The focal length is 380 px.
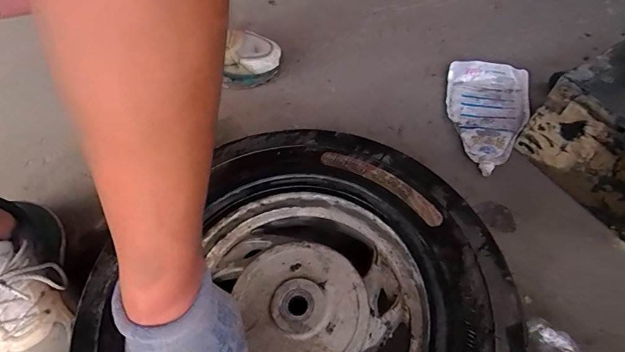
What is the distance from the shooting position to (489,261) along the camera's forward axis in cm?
33.3

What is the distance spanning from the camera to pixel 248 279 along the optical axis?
369 millimetres

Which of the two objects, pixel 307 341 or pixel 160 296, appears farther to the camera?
pixel 307 341

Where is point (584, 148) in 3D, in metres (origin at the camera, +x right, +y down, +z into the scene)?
(0.290, -0.029, 0.405)

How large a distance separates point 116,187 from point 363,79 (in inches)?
18.87

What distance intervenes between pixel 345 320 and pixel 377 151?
17.4 centimetres

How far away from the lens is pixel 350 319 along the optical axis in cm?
34.1

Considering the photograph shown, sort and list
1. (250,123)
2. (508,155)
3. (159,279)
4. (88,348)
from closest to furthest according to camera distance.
(159,279) → (88,348) → (508,155) → (250,123)

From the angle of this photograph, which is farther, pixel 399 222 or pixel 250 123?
pixel 250 123

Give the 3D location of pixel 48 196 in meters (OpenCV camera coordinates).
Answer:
(-0.372, 0.028, 0.535)

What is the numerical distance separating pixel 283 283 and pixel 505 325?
0.192 m

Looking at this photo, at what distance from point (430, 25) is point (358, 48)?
0.131 metres

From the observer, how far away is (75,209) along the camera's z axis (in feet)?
1.718

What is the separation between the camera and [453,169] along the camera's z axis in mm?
495

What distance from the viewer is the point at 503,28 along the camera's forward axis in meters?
0.606

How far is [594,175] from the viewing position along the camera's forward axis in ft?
1.344

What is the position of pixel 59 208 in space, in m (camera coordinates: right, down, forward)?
(-0.349, 0.045, 0.523)

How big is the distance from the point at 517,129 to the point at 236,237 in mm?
387

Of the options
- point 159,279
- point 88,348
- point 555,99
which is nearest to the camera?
point 159,279

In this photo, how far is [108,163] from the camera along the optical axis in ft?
0.645

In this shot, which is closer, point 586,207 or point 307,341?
point 307,341

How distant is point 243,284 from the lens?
36.8cm

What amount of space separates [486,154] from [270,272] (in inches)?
12.54
